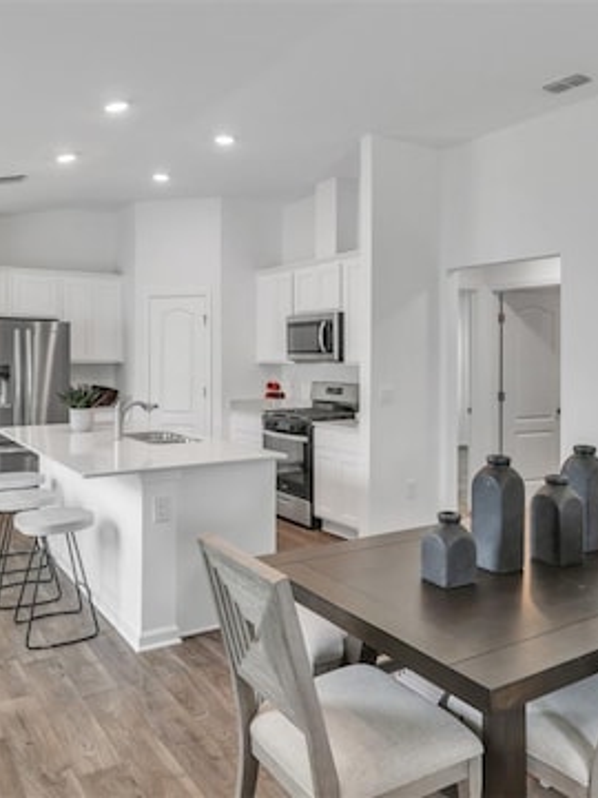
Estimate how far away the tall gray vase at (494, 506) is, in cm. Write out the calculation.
Edge pixels: (498, 454), (498, 573)
Actual size ≈ 35.4 cm
Size in the image = 573 - 454 = 119 px
Focal length ≈ 720 px
Distance = focal length · actual size / size in the image = 720 · 35.4 / 119 = 214.2 cm
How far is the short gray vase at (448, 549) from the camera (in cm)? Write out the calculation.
Edge pixels: (448, 510), (448, 588)
Actual size ≈ 22.0 cm
Size in the image = 588 - 510 = 78 px
Distance = focal length · actual size / size in the image = 720 · 22.0 / 78 = 203.1 cm
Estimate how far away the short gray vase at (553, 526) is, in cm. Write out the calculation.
Edge pixels: (557, 474), (557, 566)
Actual size ≈ 28.4 cm
Size in the image = 566 - 474 = 92 px
Distance = focal length · actual size / size in the image = 720 · 28.4 / 92 = 222.3 cm
